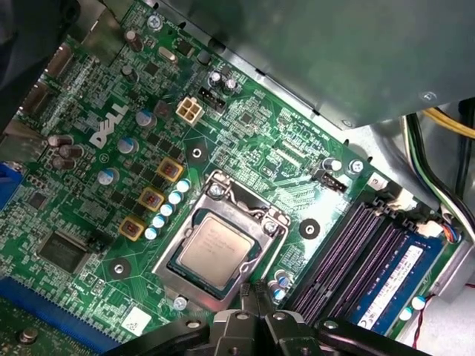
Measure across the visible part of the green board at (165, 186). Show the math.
True span: about 15.9 cm
Endpoints: (74, 315), (244, 75)
Apparent span = sqrt((244 - 74)^2 + (315 - 75)^2) = 294 px
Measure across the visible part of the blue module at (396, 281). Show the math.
True span: about 1.8 cm
Endpoints: (382, 271), (413, 293)
Apparent span = sqrt((413 - 382)^2 + (293 - 271)^2) = 38 px
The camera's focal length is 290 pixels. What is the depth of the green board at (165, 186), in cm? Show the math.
Distance from the camera = focal length * true span / apparent span = 290 * 15.9 / 294 = 15.7 cm
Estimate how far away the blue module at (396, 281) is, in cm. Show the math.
Distance from the camera = focal length * true span / apparent span = 290 * 1.8 / 38 = 13.7 cm
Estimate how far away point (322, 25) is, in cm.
9.7
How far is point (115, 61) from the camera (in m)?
0.153
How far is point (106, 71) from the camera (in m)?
0.153
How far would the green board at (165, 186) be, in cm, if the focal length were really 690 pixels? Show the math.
Distance from the camera = focal length * true span / apparent span = 690 * 15.9 / 294 = 37.3 cm
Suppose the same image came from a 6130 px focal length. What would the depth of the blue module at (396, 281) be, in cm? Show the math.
Distance from the camera = focal length * true span / apparent span = 6130 * 1.8 / 38 = 290.4 cm
